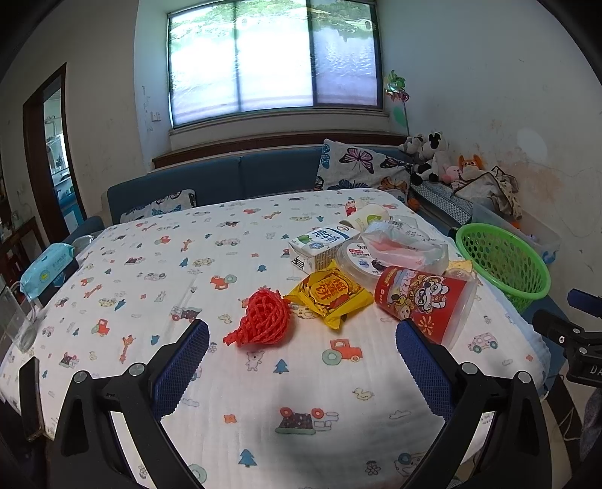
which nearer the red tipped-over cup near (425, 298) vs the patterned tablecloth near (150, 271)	red tipped-over cup
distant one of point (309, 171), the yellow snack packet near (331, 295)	point (309, 171)
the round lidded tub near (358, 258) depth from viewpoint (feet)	1.0
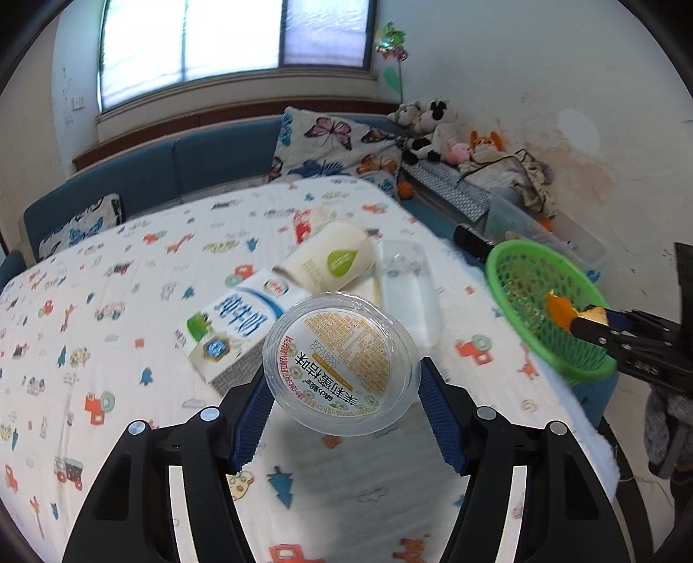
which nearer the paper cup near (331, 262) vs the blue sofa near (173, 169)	paper cup
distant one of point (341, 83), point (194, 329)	point (341, 83)
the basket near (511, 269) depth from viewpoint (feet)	1.3
